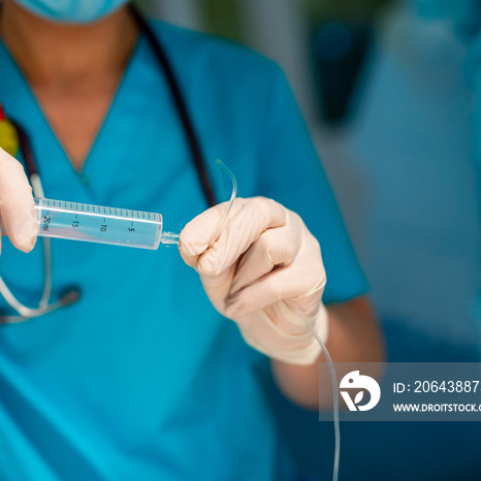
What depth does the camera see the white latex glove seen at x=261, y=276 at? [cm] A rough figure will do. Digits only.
50
